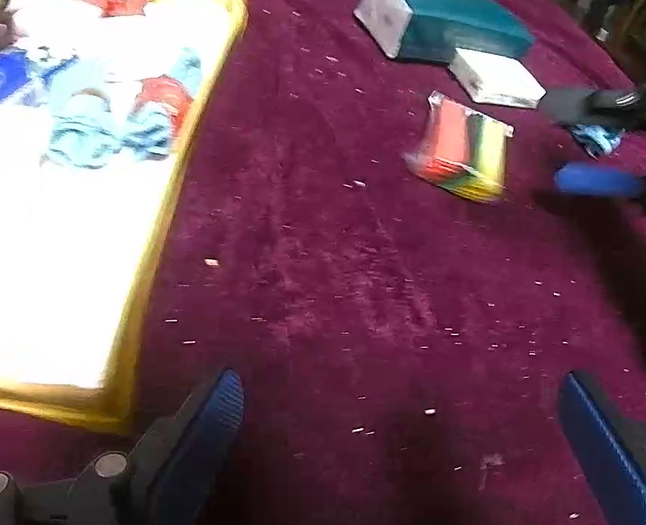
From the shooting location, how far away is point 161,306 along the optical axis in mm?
181

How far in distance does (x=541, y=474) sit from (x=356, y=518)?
0.084 metres

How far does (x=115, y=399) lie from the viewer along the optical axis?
5.13 inches

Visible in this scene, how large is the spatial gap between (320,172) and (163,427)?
187mm

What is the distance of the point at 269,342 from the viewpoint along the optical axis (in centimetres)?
18.3

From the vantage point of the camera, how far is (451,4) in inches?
13.68

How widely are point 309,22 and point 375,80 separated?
0.328 ft

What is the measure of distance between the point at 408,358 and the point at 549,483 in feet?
0.279

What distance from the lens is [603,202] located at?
304 millimetres

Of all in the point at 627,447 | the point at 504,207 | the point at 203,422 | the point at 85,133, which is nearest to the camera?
the point at 627,447

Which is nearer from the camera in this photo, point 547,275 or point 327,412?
point 327,412

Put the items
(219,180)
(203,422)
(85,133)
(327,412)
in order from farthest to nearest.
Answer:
(219,180), (85,133), (327,412), (203,422)

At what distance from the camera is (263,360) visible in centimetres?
17.7

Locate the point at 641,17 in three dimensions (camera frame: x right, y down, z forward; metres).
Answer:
(2.258, -1.814, 2.379)

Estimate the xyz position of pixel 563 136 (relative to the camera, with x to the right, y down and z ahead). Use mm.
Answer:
(210, -112, 352)

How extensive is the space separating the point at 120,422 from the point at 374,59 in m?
0.327

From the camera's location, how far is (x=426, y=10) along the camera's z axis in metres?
0.323

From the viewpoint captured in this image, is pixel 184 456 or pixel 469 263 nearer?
pixel 184 456

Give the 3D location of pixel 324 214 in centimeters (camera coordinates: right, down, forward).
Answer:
(0.1, -2.4, 23.3)

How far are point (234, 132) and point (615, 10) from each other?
3580mm

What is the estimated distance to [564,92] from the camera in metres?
0.177

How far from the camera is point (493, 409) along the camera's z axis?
7.16 inches
